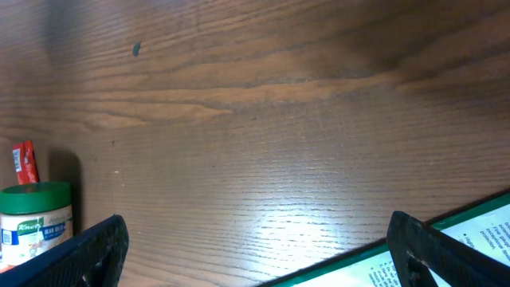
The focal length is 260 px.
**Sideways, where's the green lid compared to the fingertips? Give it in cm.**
Left: 24.1cm.

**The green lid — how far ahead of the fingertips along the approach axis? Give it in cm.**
Approximately 16.8cm.

